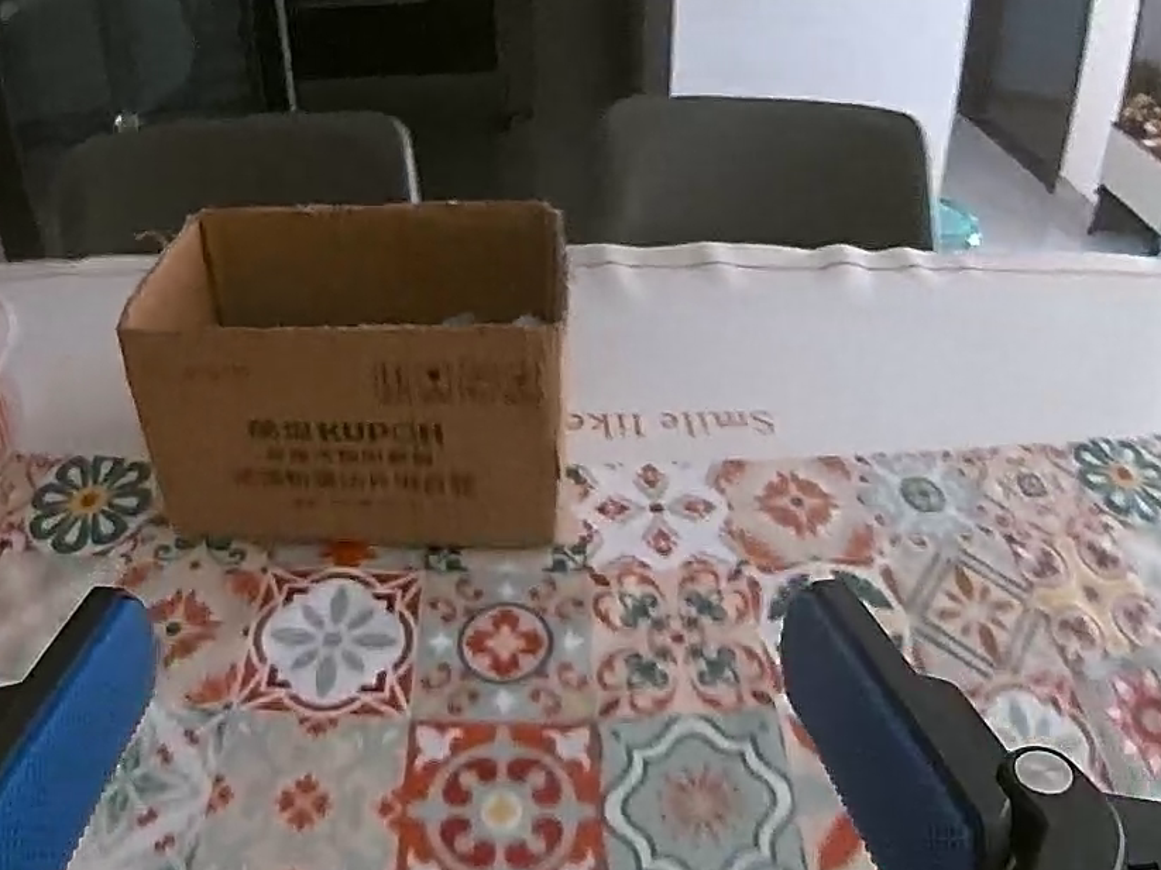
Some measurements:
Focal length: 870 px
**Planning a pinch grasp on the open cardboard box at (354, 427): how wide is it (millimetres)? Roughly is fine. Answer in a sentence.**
To fit around the open cardboard box at (354, 427), the fingers should spread 229 millimeters.

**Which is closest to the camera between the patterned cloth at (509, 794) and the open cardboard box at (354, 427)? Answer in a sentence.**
Looking at the patterned cloth at (509, 794) and the open cardboard box at (354, 427), what sits nearer the lens is the patterned cloth.

